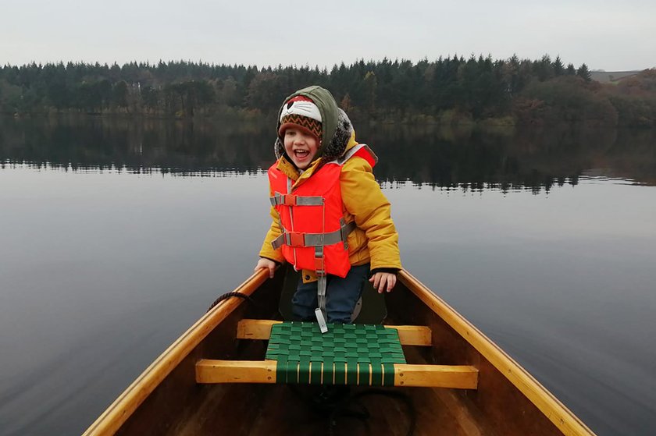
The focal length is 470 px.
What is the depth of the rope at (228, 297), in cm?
331.6
